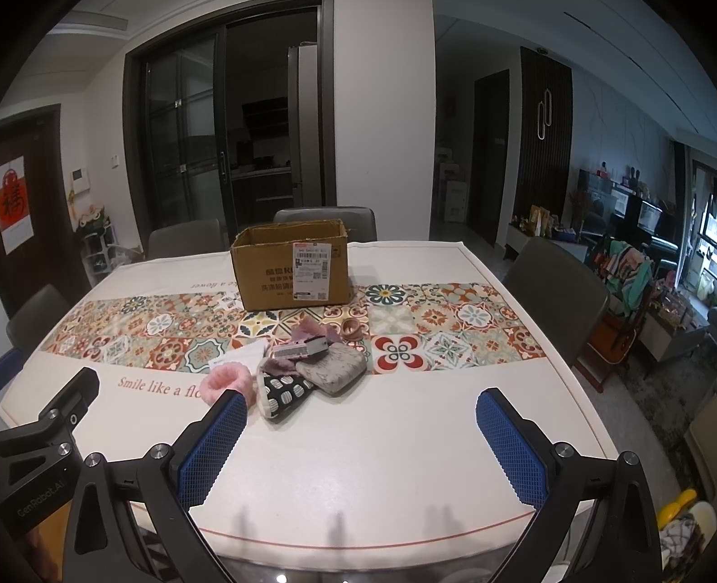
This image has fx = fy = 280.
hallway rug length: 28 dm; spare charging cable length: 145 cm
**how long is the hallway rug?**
the hallway rug is 28 dm long.

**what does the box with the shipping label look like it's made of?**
it looks like it's made of brown cardboard.

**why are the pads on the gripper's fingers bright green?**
they aren't green, the pads on the gripper's fingers are blue.

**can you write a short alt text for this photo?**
a robot gripper reaches over a dining table with a patterned tile design, a box and a small pile of soft items.

**Report the depth value at the point at column 140, row 323.**
54.5 centimetres

**Pick the farther one: the spot at column 351, row 328 or the black-and-white patterned pouch at column 279, row 393.**
the spot at column 351, row 328

**Please tell me whether the open cardboard box at column 292, row 266 or the grey pouch at column 332, row 368 is farther from the camera.**
the open cardboard box

